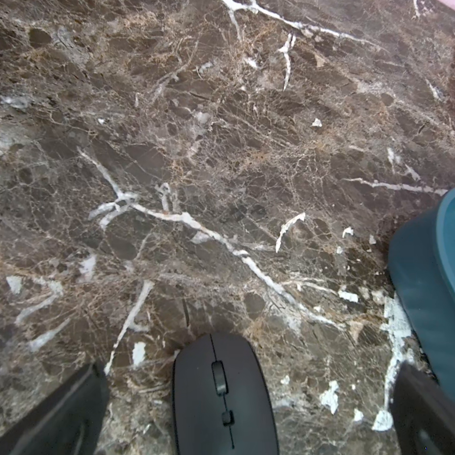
the black mouse near (226,436) forward separation from the fingertips along the gripper's pointing direction:
31 mm.
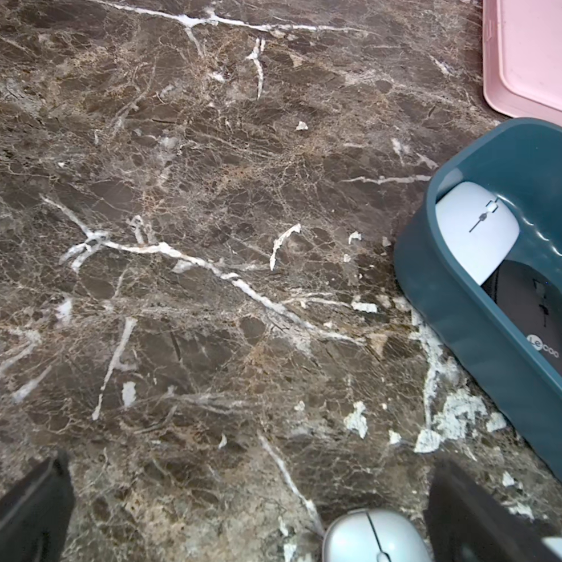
the black mouse near (523,293) forward separation from the fingertips along the gripper's pointing direction:
156 mm.
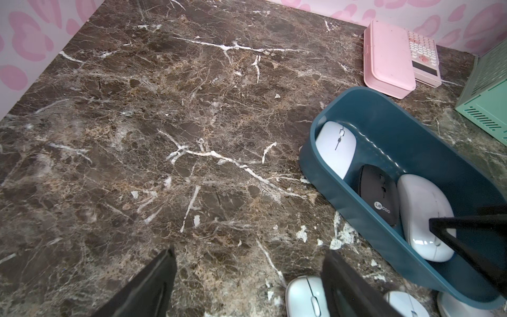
the white mouse near (335,142) forward separation from the fingertips along the gripper's pointing direction:
180 mm.
